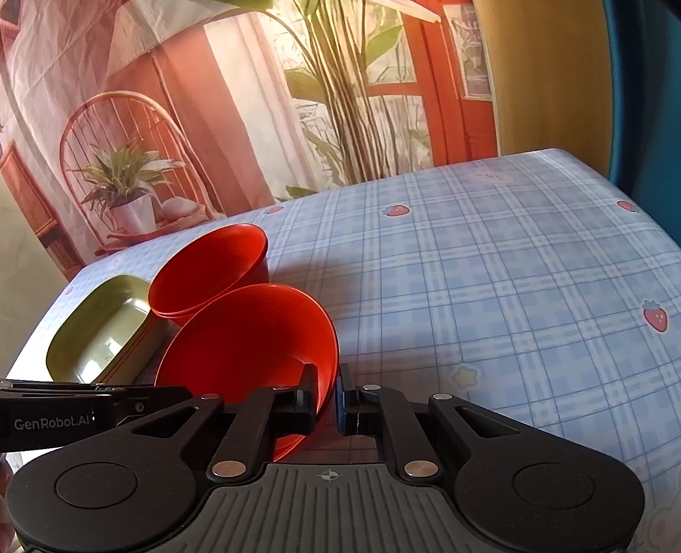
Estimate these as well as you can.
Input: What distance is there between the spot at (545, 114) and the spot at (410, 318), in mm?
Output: 530 mm
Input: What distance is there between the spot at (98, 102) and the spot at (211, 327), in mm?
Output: 631 mm
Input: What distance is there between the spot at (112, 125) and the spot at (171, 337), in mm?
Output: 519 mm
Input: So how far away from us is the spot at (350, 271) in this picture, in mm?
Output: 301 mm
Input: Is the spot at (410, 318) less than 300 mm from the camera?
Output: Yes
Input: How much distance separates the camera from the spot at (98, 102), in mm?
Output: 459 mm
